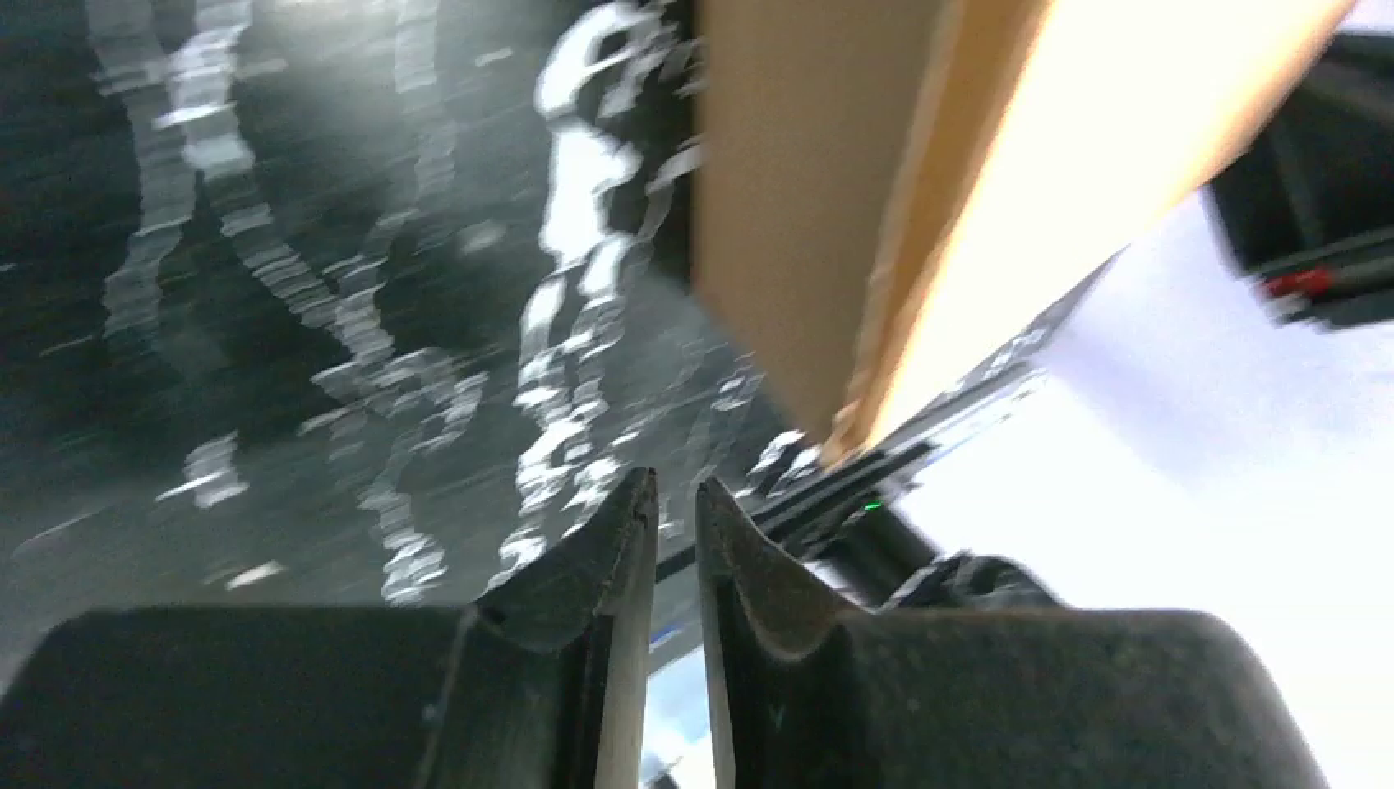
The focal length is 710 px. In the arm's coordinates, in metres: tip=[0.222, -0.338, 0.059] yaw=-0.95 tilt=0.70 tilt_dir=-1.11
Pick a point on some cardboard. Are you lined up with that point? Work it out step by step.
Cardboard: at (950, 140)
Where the gripper would land, going straight down: (559, 362)
Gap right in the picture ≈ 0.034 m
Gap up in the picture ≈ 0.077 m
Picture right, in the arm's axes = (cos(yaw), sin(yaw)) = (cos(-0.95), sin(-0.95)) = (0.582, -0.813)
Picture up, in the arm's axes = (-sin(yaw), cos(yaw)) = (0.813, 0.582)
Move = gap right × picture right + gap up × picture up = 0.034 × (0.582, -0.813) + 0.077 × (0.813, 0.582) = (0.082, 0.017) m
Target = tip + move = (0.222, -0.338) + (0.082, 0.017) = (0.304, -0.321) m
Length of the move = √(0.082² + 0.017²) = 0.084 m
Lined up (within 0.02 m)? 0.084 ≥ 0.02, so no
